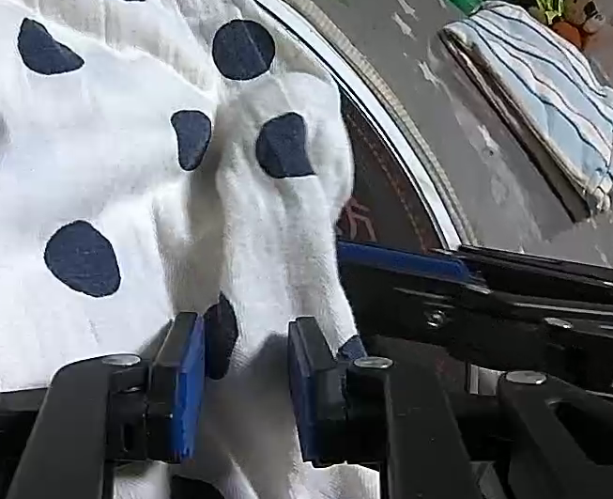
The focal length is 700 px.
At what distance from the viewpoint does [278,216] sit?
0.169m

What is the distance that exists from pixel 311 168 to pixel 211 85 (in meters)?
0.053

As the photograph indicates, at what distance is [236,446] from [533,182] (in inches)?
16.57

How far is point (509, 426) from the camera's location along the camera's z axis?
9.0 cm

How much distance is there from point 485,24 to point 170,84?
0.494m

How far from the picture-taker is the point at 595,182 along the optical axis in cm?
53.8

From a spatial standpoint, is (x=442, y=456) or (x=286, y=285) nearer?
(x=442, y=456)

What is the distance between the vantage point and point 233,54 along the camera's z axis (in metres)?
0.222

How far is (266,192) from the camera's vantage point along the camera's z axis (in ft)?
0.566

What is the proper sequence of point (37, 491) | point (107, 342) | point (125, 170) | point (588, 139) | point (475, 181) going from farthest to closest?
point (588, 139) > point (475, 181) > point (125, 170) > point (107, 342) > point (37, 491)

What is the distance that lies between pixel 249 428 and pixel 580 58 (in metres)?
0.629

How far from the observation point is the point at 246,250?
16.4 centimetres

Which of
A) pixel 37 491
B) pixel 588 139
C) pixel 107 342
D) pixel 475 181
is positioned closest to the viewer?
pixel 37 491

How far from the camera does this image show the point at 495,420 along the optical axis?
0.309ft

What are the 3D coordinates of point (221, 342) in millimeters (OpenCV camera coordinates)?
(-19, 21, 155)

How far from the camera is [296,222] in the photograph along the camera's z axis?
0.168m

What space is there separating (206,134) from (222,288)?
5.0 cm

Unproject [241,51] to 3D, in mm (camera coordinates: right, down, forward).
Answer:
(-21, -65, 224)

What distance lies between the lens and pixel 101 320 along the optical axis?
5.58 inches

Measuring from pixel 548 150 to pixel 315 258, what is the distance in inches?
16.82

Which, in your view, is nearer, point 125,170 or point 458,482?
point 458,482

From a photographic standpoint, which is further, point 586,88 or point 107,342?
point 586,88

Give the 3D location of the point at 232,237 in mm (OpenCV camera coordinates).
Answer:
(-17, -3, 165)
